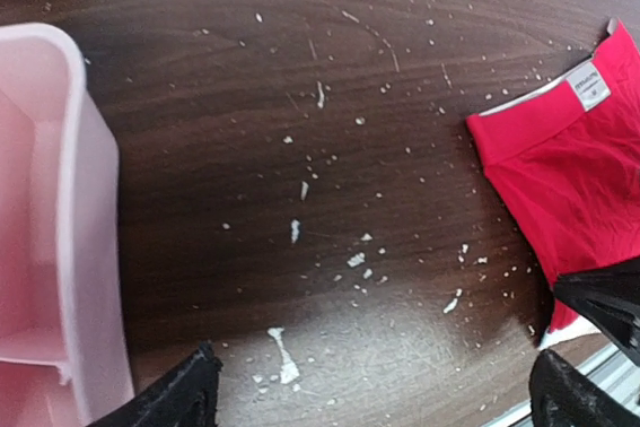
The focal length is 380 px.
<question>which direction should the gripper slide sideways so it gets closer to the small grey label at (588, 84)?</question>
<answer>right</answer>
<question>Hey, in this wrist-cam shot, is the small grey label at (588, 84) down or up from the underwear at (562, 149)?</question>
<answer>up</answer>
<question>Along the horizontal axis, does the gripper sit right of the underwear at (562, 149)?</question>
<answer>no</answer>
